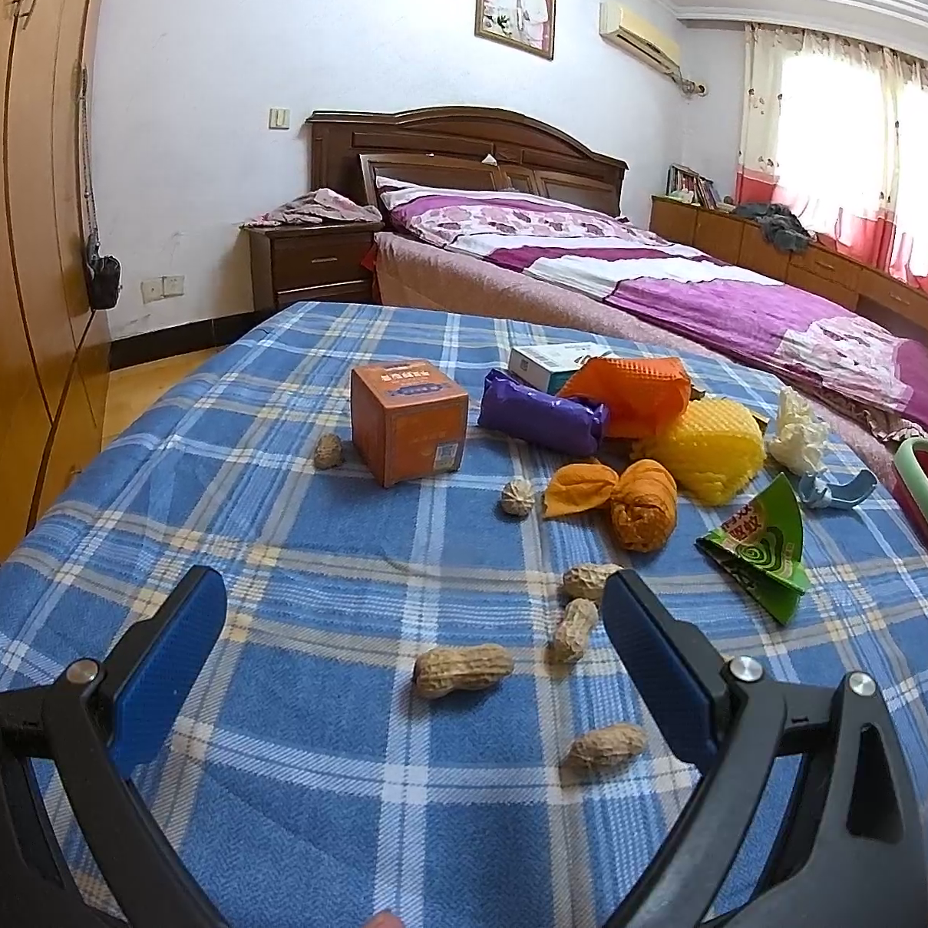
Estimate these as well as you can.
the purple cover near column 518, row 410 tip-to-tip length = 0.071 m
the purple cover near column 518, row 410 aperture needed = 0.029 m
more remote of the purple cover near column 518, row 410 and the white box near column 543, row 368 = the white box
